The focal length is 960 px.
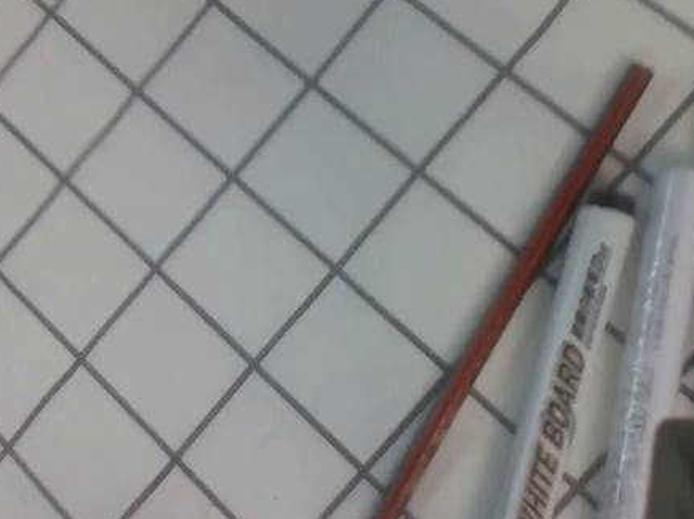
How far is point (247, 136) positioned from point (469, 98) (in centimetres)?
7.7

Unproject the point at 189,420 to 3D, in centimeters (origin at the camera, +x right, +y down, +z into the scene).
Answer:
(-5.1, 5.3, 31.6)

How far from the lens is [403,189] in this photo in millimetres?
307

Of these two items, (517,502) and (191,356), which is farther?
(191,356)

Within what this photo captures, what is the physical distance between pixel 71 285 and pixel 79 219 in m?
0.02

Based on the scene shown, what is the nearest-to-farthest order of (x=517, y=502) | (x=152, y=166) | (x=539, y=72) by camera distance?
(x=517, y=502) → (x=539, y=72) → (x=152, y=166)

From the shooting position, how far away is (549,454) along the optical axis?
0.26 meters

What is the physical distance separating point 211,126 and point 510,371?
0.13 meters

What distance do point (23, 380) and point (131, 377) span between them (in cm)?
4.1

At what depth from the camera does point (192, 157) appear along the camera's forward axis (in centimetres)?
33.5

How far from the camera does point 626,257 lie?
0.897ft

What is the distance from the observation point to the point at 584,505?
0.878ft

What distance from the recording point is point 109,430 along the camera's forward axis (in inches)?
12.83

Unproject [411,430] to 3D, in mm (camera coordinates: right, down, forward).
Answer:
(20, 52, 290)

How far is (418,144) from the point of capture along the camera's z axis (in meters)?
0.31

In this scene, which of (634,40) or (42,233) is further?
(42,233)

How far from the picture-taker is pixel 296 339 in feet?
1.01

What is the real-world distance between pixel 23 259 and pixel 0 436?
2.45 inches

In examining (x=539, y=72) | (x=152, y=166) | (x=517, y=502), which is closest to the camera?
(x=517, y=502)

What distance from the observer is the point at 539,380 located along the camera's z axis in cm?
26.8

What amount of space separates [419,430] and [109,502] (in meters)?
0.11

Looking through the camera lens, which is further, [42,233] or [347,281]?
[42,233]

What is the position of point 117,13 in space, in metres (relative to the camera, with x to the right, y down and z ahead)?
(-0.082, -0.088, 0.357)
